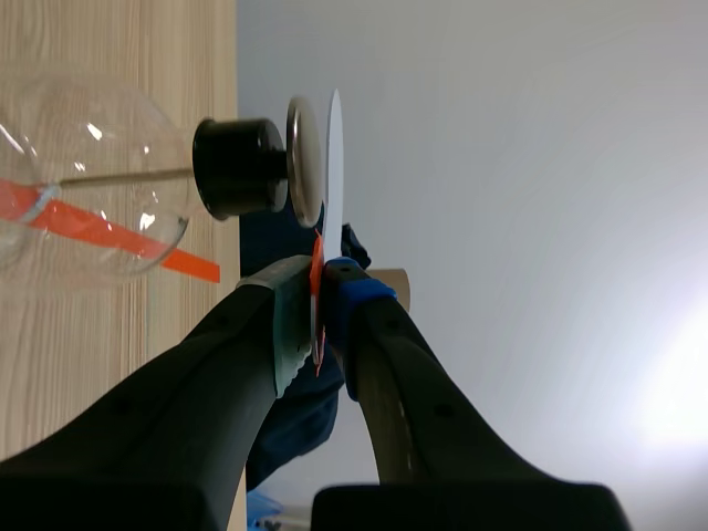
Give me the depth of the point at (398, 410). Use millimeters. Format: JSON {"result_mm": 69}
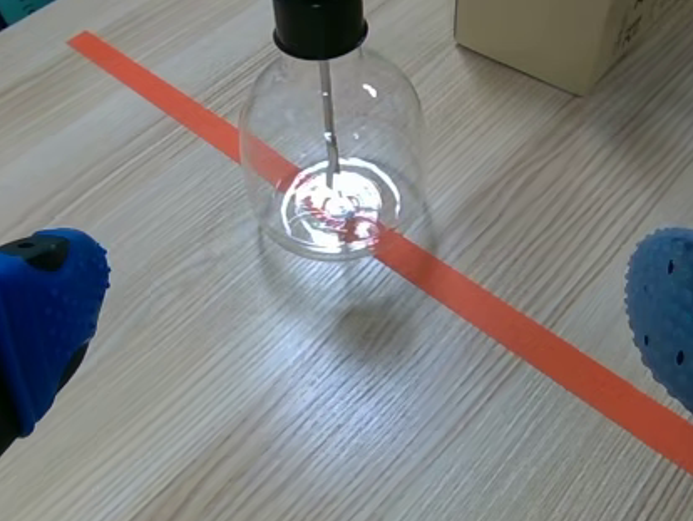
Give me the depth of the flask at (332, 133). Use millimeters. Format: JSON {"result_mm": 290}
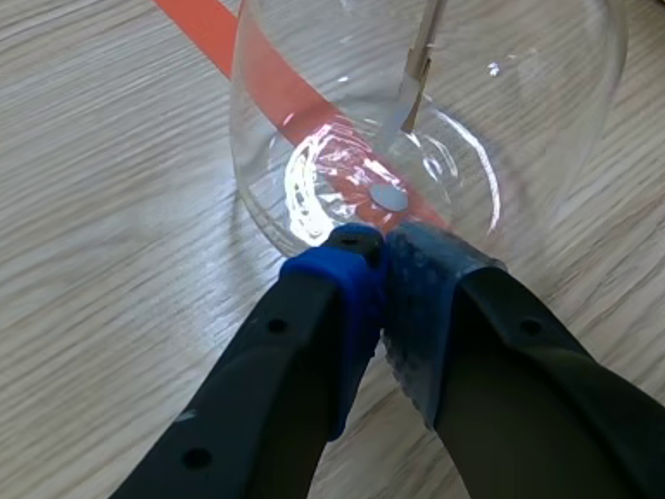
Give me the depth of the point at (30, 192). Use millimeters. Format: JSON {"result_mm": 197}
